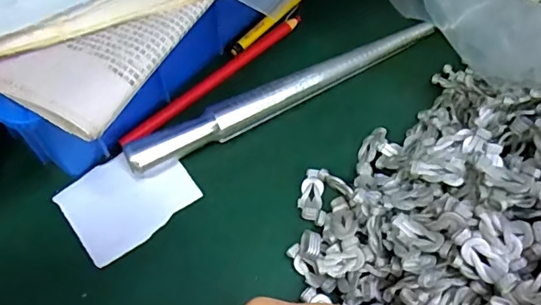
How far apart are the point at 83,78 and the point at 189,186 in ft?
0.345

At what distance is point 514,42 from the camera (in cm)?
29.4

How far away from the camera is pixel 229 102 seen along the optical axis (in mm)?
324

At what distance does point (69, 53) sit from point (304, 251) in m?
0.165

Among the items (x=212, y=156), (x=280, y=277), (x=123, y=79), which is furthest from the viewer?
(x=212, y=156)

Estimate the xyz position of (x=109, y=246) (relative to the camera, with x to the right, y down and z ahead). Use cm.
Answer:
(-9.6, 5.6, 29.9)

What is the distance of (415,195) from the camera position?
289 millimetres

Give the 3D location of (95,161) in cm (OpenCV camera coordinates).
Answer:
(-11.2, 0.6, 32.3)

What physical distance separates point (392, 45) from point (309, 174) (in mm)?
121

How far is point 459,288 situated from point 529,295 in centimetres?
3.1

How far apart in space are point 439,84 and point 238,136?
0.491 ft

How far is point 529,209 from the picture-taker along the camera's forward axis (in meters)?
0.254

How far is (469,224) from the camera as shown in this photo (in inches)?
10.09

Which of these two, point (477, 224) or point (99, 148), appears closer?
point (477, 224)

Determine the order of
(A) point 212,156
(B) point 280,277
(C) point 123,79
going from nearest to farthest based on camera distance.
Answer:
(C) point 123,79 < (B) point 280,277 < (A) point 212,156

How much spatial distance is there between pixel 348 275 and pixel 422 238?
4.6cm

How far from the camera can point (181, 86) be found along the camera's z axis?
13.55 inches

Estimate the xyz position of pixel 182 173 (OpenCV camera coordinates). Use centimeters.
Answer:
(-5.6, 1.4, 32.1)

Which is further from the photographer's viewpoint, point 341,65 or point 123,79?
point 341,65

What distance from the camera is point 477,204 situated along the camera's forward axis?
0.255 metres

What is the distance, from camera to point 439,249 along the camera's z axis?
25.7 cm

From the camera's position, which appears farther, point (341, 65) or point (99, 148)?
point (341, 65)

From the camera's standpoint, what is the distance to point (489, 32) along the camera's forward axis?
11.96 inches
